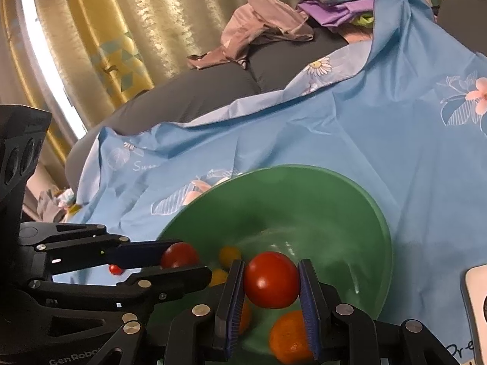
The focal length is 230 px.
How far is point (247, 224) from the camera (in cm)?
26.0
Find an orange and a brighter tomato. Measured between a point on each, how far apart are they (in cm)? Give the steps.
Orange: at (288, 345), depth ~ 13.7 cm
Brighter tomato: at (271, 281), depth ~ 10.3 cm
Difference in the image plane ~ 6.0 cm
Depth difference = 13.7 - 10.3 = 3.4 cm
Straight-line distance = sqrt(difference in the image plane**2 + depth difference**2) = sqrt(6.0**2 + 3.4**2) = 6.9 cm
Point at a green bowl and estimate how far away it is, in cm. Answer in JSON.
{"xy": [299, 211], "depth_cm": 24.0}
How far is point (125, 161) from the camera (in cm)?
58.7
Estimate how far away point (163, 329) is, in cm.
6.9
